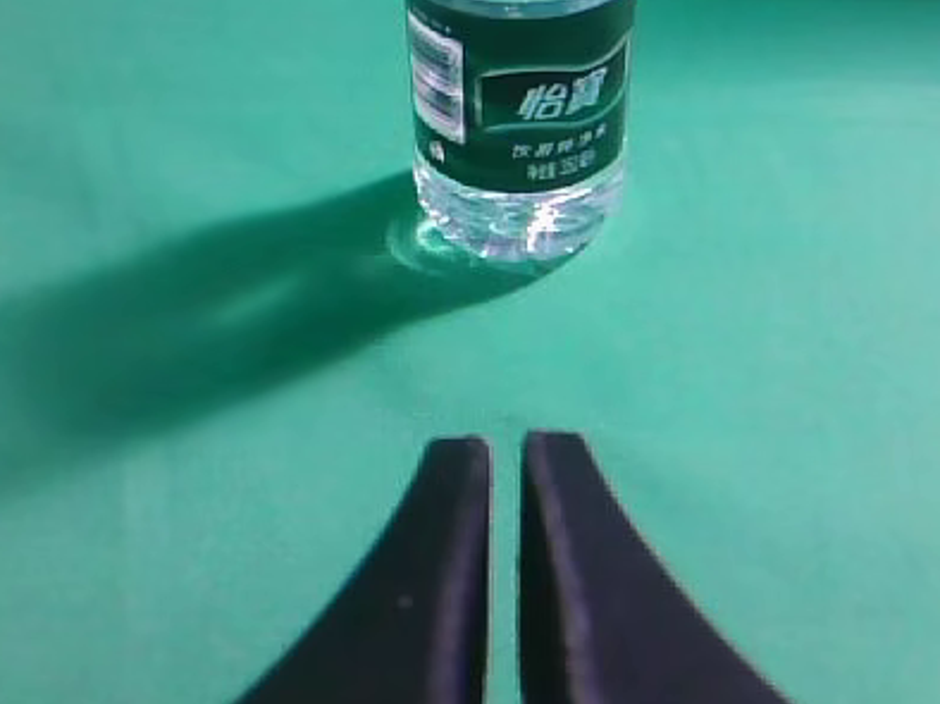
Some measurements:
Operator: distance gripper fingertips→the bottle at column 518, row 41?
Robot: Something like 6.8 inches.
